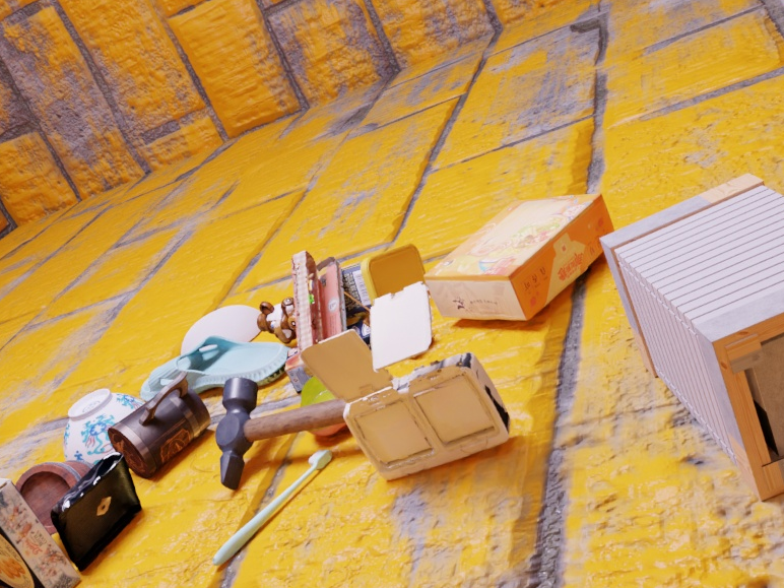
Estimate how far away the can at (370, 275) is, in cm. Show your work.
Opposite edges: (316, 269), (418, 251)
Actual span parallel to the image plane: about 14.3 cm
Span in the image = sqrt((418 - 316)^2 + (269 - 251)^2) = 104 px
Focal length: about 930 px
Distance = focal length * actual span / span in the image = 930 * 14.3 / 104 = 127.9 cm
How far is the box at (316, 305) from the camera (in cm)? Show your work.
Opposite edges: (309, 252), (304, 375)
Actual span parallel to the image plane: about 15.5 cm
Span in the image = sqrt((309 - 304)^2 + (375 - 252)^2) = 123 px
Distance = focal length * actual span / span in the image = 930 * 15.5 / 123 = 117.2 cm
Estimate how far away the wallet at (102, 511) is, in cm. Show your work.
Opposite edges: (131, 475), (63, 544)
Actual span parallel to the image plane: about 11.0 cm
Span in the image = sqrt((131 - 63)^2 + (544 - 475)^2) = 97 px
Distance = focal length * actual span / span in the image = 930 * 11.0 / 97 = 105.5 cm
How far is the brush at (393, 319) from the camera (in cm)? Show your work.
Opposite edges: (363, 335), (431, 311)
Actual span parallel to the image plane: about 8.9 cm
Span in the image = sqrt((431 - 363)^2 + (335 - 311)^2) = 72 px
Distance = focal length * actual span / span in the image = 930 * 8.9 / 72 = 115.0 cm
